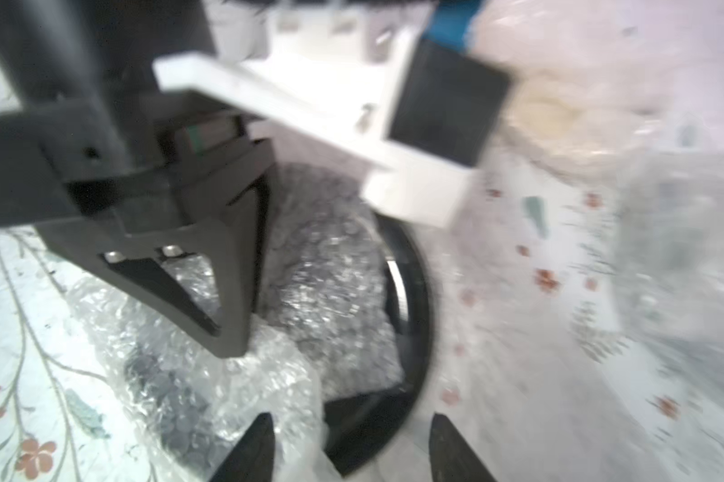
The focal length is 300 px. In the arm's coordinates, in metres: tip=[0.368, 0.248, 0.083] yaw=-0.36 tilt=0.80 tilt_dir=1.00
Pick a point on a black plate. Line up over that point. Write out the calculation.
Black plate: at (366, 419)
Spot straight below the gripper: (325, 405)
Error right in the image ≈ 0.022 m
Error up in the image ≈ -0.007 m
Image right, in the arm's axes = (cos(yaw), sin(yaw)) = (cos(-0.36), sin(-0.36)) = (0.936, -0.352)
Image up, in the arm's axes = (-sin(yaw), cos(yaw)) = (0.352, 0.936)
Move = error right × image right + error up × image up = 0.022 × (0.936, -0.352) + (-0.007) × (0.352, 0.936) = (0.018, -0.014) m
New position = tip + move = (0.368, 0.248) + (0.018, -0.014) = (0.386, 0.234) m
Length of the move = √(0.018² + (-0.014)²) = 0.023 m
Lined up before moving (within 0.02 m)? 0.023 ≥ 0.02, so no
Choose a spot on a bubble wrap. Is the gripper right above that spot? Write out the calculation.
Bubble wrap: at (324, 280)
Spot straight below the gripper: (325, 405)
Error right in the image ≈ -0.004 m
Error up in the image ≈ 0.064 m
Image right, in the arm's axes = (cos(yaw), sin(yaw)) = (cos(-0.36), sin(-0.36)) = (0.936, -0.352)
Image up, in the arm's axes = (-sin(yaw), cos(yaw)) = (0.352, 0.936)
Move = error right × image right + error up × image up = -0.004 × (0.936, -0.352) + 0.064 × (0.352, 0.936) = (0.019, 0.061) m
New position = tip + move = (0.368, 0.248) + (0.019, 0.061) = (0.387, 0.309) m
Length of the move = √(0.019² + 0.061²) = 0.064 m
Lined up (within 0.02 m)? 0.064 ≥ 0.02, so no
